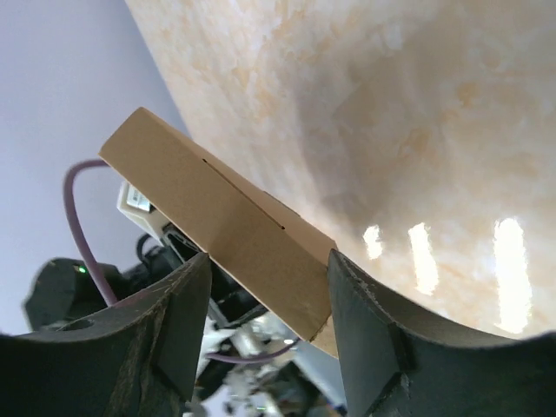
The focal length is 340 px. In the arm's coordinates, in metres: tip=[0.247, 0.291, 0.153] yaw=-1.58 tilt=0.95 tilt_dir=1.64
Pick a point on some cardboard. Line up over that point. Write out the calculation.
Cardboard: pixel (257, 239)
Going straight down, the gripper lands at: (286, 247)
Offset right in the picture ≈ -0.011 m
Offset up in the picture ≈ -0.002 m
Picture right, in the arm's axes = (cos(yaw), sin(yaw)) = (cos(-1.58), sin(-1.58)) = (-0.009, -1.000)
Picture up, in the arm's axes = (-sin(yaw), cos(yaw)) = (1.000, -0.009)
Move = offset right × picture right + offset up × picture up = -0.011 × (-0.009, -1.000) + (-0.002) × (1.000, -0.009) = (-0.002, 0.011) m
New position = tip + move = (0.247, 0.291) + (-0.002, 0.011) = (0.245, 0.302) m
Distance to move = √((-0.002)² + 0.011²) = 0.011 m
Lined up before the move (within 0.02 m)? 0.011 < 0.02, so yes
